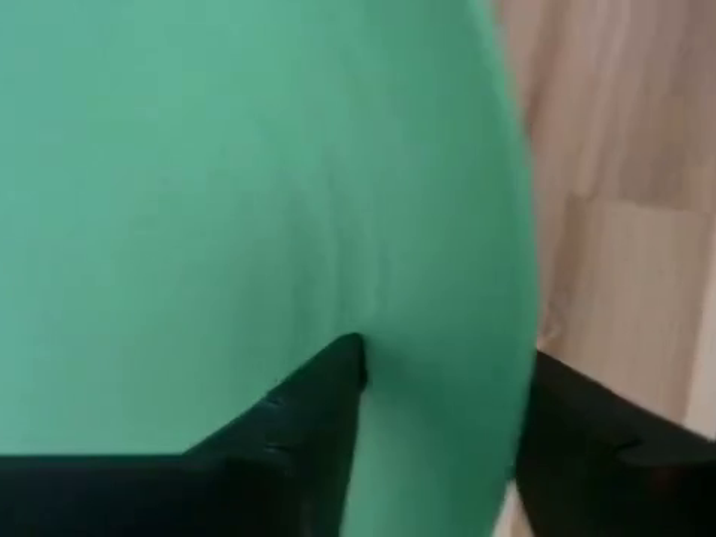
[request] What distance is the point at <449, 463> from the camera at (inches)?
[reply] It's 4.1 in away.
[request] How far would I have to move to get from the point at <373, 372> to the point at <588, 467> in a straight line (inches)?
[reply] Roughly 2.2 in.
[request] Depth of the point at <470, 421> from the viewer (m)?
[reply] Close to 0.101 m.
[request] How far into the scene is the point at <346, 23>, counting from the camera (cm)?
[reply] Close to 9.9 cm.
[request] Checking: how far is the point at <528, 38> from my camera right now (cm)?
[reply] That's 10.3 cm.
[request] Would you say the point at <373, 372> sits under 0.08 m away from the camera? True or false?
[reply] False.
